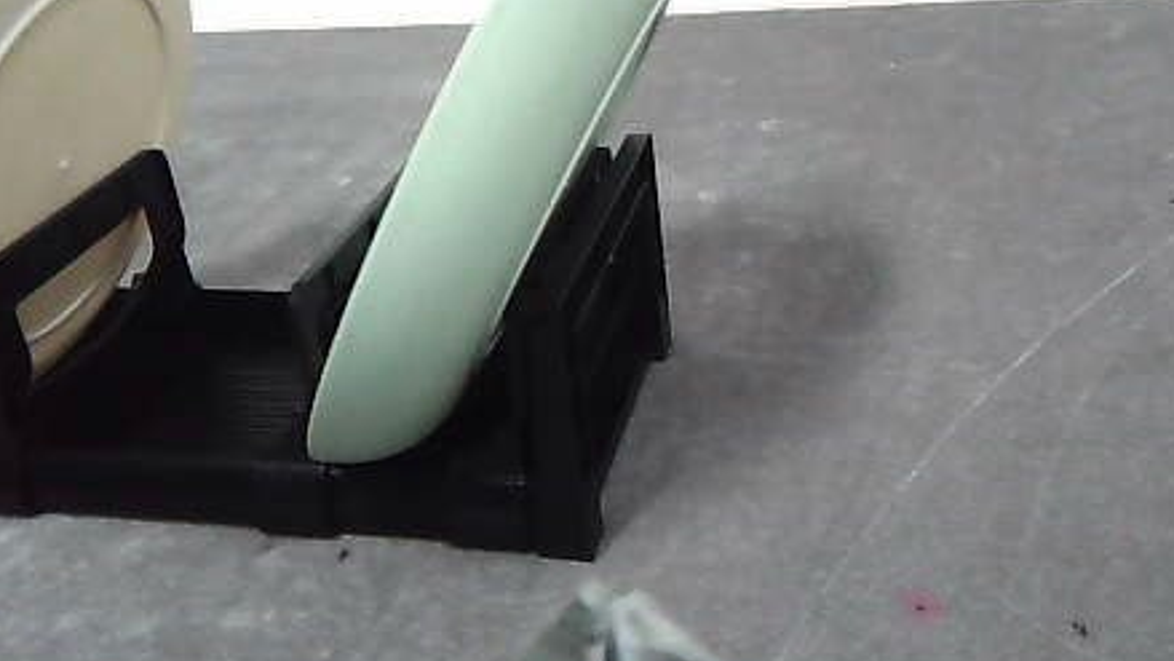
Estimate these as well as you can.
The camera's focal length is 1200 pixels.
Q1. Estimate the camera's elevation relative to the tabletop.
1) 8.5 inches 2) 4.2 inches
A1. 1

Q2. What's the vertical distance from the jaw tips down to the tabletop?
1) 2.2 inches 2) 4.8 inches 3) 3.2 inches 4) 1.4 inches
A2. 2

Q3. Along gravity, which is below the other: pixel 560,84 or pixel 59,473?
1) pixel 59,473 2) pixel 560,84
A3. 1

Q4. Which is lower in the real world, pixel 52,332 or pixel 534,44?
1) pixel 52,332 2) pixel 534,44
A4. 1

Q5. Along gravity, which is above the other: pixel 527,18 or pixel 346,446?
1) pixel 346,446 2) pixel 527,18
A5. 2

